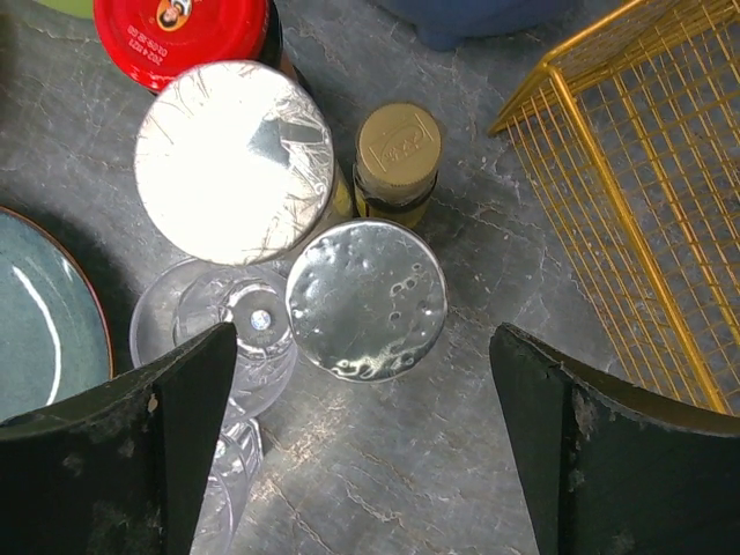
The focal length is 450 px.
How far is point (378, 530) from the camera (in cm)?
31.1
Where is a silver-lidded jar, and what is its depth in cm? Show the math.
Location: (365, 300)
Edges: (347, 222), (387, 379)
Size in pixels = sqrt((387 - 347)^2 + (379 - 222)^2) = 162 px
Physical size ≈ 5.5 cm
Distance = focal length * physical size / size in pixels = 450 * 5.5 / 162 = 15.3 cm
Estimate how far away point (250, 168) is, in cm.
15.0
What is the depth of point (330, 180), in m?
0.150
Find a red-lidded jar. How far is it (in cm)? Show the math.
Location: (155, 39)
Edges: (104, 46), (282, 46)
Size in pixels = 282 - 104 = 178 px
Physical size ≈ 6.8 cm
Distance = focal length * physical size / size in pixels = 450 * 6.8 / 178 = 17.2 cm
